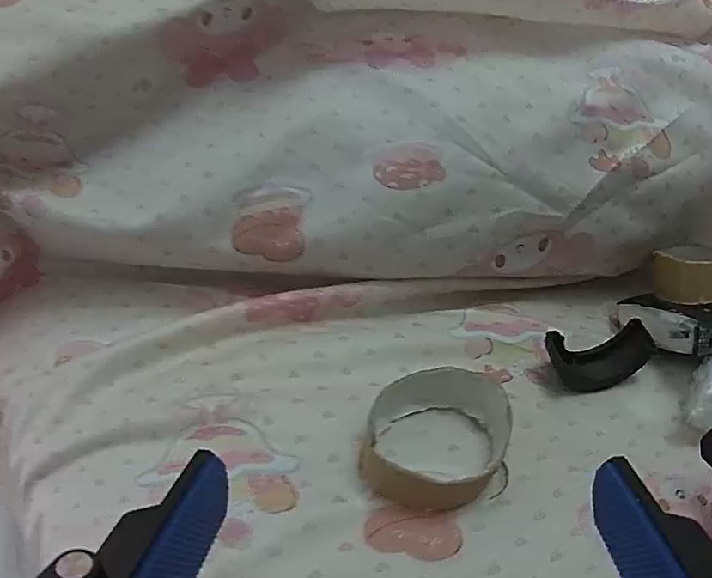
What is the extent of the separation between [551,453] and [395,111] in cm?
15.6

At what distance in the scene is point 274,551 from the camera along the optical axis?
14.7 centimetres

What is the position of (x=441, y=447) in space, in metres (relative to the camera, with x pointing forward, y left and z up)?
(0.179, -0.030, -0.056)

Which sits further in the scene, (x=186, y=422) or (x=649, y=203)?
(x=649, y=203)

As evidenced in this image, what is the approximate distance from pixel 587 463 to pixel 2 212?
0.276 meters

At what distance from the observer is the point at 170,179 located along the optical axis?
216 millimetres

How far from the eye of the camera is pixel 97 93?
0.668 ft

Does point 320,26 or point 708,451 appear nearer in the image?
point 708,451

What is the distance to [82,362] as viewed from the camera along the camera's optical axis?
0.200 meters

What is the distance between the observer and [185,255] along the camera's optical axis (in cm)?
21.8

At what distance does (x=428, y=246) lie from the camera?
0.730 ft

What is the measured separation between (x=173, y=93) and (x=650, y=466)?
26.4 centimetres

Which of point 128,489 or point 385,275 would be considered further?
point 385,275

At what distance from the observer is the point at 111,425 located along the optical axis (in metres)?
0.181

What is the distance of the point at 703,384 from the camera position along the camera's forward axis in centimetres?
18.2

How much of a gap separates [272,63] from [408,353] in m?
0.155

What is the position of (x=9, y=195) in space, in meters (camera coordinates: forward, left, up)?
(0.201, 0.158, 0.044)

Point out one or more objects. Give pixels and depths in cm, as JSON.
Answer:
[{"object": "bunched duvet", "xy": [412, 136], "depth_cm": 22.0}, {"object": "empty cardboard tape core", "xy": [435, 449], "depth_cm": 17.8}]
